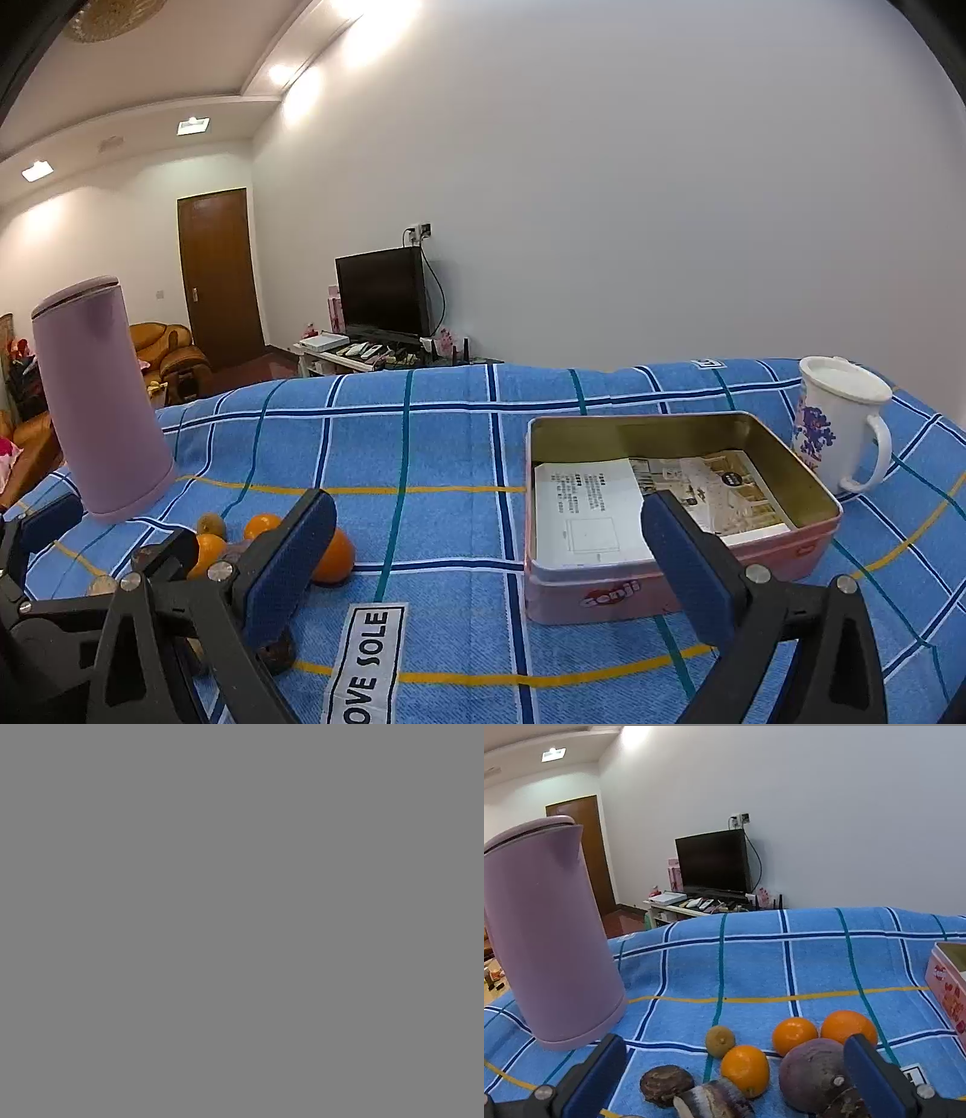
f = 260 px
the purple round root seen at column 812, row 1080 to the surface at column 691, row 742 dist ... 2.4 metres
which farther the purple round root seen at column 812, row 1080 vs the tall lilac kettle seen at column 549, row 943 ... the tall lilac kettle
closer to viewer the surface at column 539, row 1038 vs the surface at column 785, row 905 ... the surface at column 539, row 1038
